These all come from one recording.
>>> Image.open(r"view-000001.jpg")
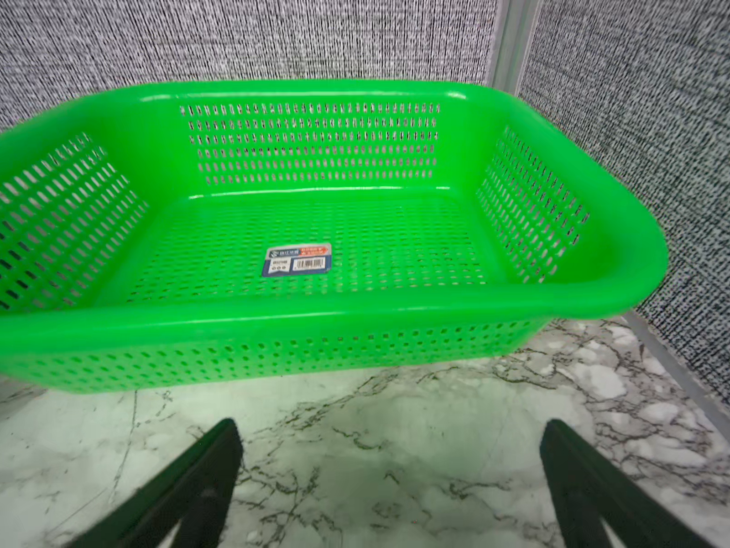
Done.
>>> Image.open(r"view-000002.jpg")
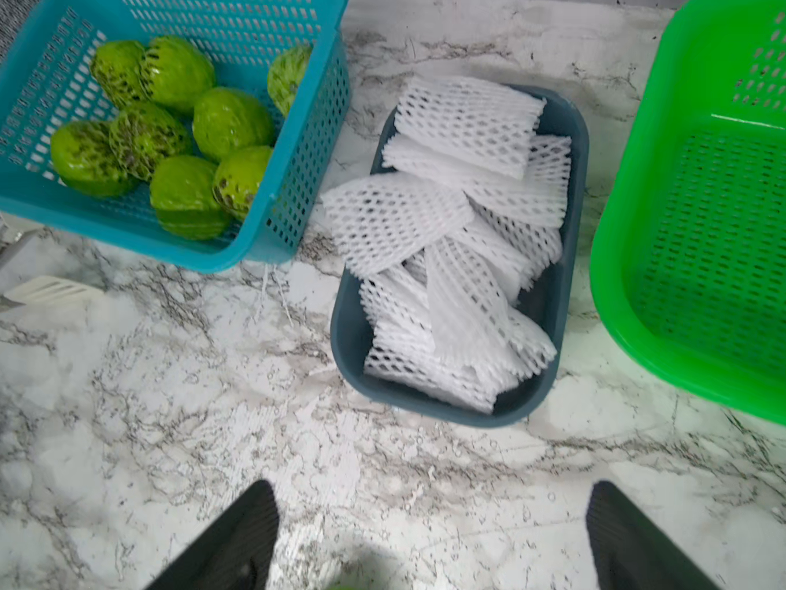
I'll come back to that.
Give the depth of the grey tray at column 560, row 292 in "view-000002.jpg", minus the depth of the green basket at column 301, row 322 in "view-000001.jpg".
6.1 inches.

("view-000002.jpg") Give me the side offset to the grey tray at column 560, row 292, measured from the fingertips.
3.2 inches right.

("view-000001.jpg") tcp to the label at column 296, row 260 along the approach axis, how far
6.8 inches.

